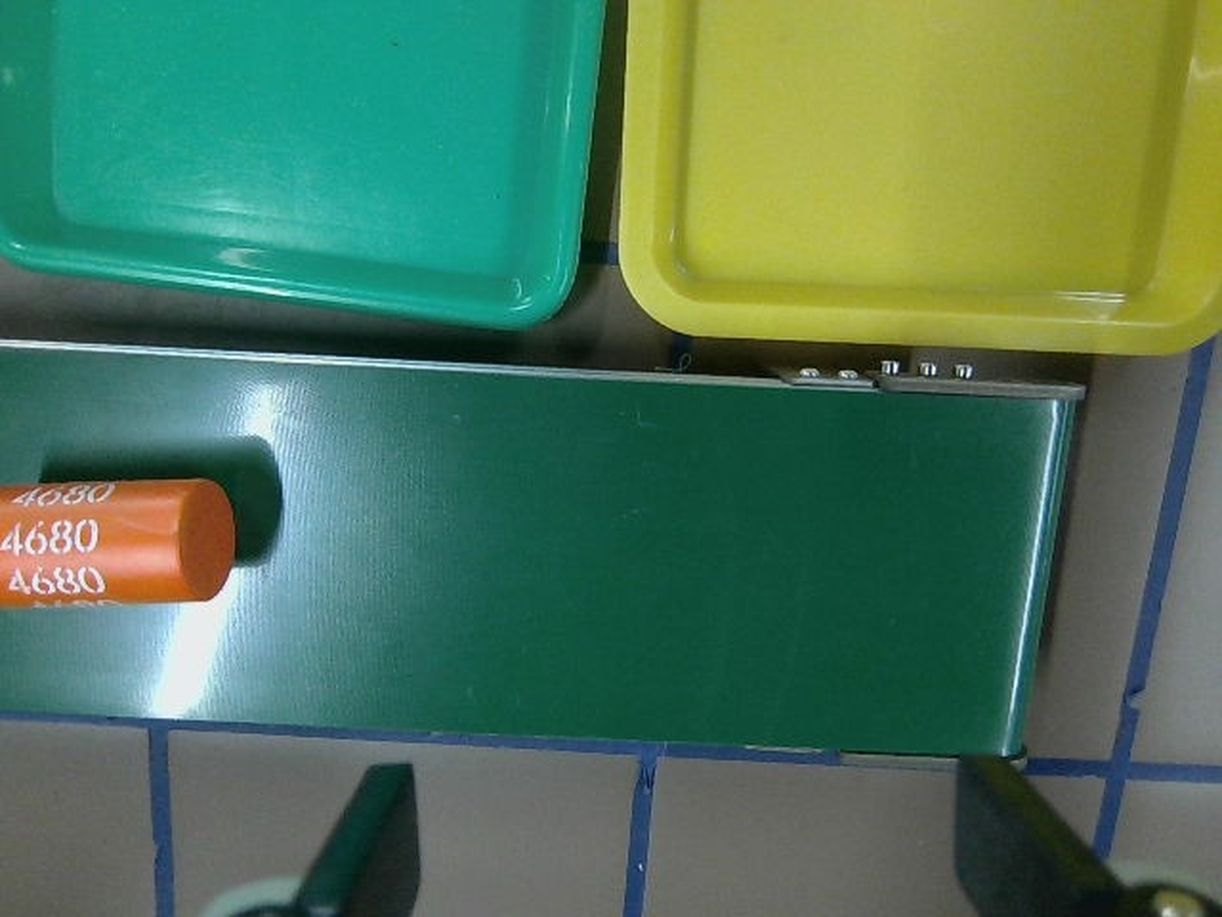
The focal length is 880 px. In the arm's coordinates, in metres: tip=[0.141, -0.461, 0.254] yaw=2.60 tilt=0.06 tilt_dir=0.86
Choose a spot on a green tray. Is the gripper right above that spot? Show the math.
Green tray: at (375, 153)
Spot straight below the gripper: (651, 535)
Gap right in the image ≈ -0.117 m
Gap up in the image ≈ 0.157 m
Image right, in the arm's axes = (cos(yaw), sin(yaw)) = (cos(2.60), sin(2.60)) = (-0.857, 0.516)
Image up, in the arm's axes = (-sin(yaw), cos(yaw)) = (-0.516, -0.857)
Move = gap right × image right + gap up × image up = -0.117 × (-0.857, 0.516) + 0.157 × (-0.516, -0.857) = (0.019, -0.195) m
New position = tip + move = (0.141, -0.461) + (0.019, -0.195) = (0.160, -0.656) m
Distance to move = √(0.019² + (-0.195)²) = 0.196 m
Lined up (within 0.02 m)? 0.196 ≥ 0.02, so no
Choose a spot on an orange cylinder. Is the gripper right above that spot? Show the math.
Orange cylinder: at (83, 543)
Spot straight below the gripper: (651, 535)
Gap right in the image ≈ -0.205 m
Gap up in the image ≈ 0.007 m
Image right, in the arm's axes = (cos(yaw), sin(yaw)) = (cos(2.60), sin(2.60)) = (-0.857, 0.516)
Image up, in the arm's axes = (-sin(yaw), cos(yaw)) = (-0.516, -0.857)
Move = gap right × image right + gap up × image up = -0.205 × (-0.857, 0.516) + 0.007 × (-0.516, -0.857) = (0.172, -0.112) m
New position = tip + move = (0.141, -0.461) + (0.172, -0.112) = (0.313, -0.573) m
Distance to move = √(0.172² + (-0.112)²) = 0.205 m
Lined up (within 0.02 m)? 0.205 ≥ 0.02, so no
